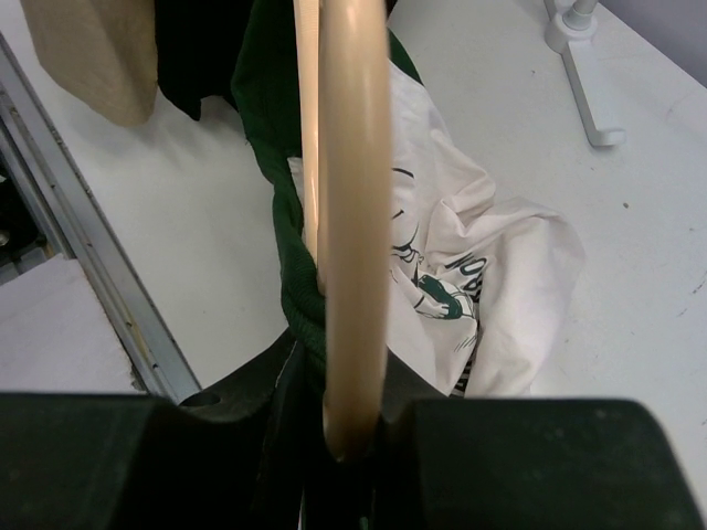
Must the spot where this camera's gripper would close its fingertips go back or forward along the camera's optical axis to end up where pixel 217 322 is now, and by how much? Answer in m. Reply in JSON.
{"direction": "forward", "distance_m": 0.273}

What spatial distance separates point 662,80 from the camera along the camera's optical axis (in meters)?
0.550

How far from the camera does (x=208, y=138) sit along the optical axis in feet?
1.644

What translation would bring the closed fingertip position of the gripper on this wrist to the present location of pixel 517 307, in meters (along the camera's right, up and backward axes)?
(0.152, -0.015, -0.235)

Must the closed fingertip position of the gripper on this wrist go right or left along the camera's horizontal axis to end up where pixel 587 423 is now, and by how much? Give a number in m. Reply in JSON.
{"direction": "right", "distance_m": 0.025}

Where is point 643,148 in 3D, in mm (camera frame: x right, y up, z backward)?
(346, 147, -511)

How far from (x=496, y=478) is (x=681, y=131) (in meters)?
0.652

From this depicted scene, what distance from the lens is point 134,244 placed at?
0.450 metres

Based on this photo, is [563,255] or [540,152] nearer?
[563,255]

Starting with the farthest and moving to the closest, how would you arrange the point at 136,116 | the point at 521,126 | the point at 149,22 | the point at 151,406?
the point at 521,126 > the point at 136,116 > the point at 149,22 > the point at 151,406

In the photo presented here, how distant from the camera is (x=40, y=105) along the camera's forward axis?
52.2cm

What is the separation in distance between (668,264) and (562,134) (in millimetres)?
189

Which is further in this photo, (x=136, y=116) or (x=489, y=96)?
(x=489, y=96)

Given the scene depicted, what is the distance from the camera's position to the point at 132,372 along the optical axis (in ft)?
1.324

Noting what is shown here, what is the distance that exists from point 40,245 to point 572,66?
25.70 inches

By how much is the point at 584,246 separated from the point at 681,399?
17.0 cm

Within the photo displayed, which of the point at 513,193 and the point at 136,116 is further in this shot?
the point at 513,193

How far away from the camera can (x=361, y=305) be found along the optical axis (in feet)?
0.222

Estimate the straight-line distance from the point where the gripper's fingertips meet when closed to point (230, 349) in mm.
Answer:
293

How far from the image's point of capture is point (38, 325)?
0.417m

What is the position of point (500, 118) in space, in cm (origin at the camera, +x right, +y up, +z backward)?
(17.8, 18.6, -52.2)

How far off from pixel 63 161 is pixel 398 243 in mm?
402

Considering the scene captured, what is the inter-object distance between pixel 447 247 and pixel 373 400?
0.363 metres

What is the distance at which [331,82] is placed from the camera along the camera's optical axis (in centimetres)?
6.0

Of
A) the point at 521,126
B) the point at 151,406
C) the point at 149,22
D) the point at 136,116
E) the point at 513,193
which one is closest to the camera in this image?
the point at 151,406

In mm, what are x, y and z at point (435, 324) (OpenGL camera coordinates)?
(72, -46, -382)

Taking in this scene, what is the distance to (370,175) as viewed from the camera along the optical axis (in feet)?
0.200
